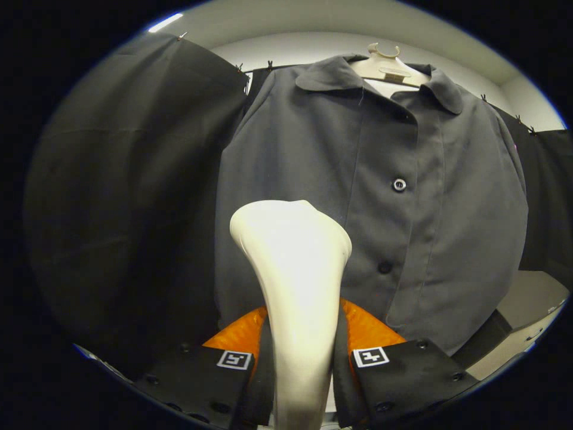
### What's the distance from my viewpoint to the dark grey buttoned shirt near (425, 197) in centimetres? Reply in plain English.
16.7 centimeters from the camera.

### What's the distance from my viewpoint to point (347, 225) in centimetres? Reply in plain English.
Depth: 19.2 centimeters.

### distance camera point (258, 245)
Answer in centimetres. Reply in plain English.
Roughly 12.4 centimeters.

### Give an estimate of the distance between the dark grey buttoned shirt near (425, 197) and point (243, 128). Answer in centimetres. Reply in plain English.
23.3 centimeters

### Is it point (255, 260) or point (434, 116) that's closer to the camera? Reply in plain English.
Point (255, 260), it seems.

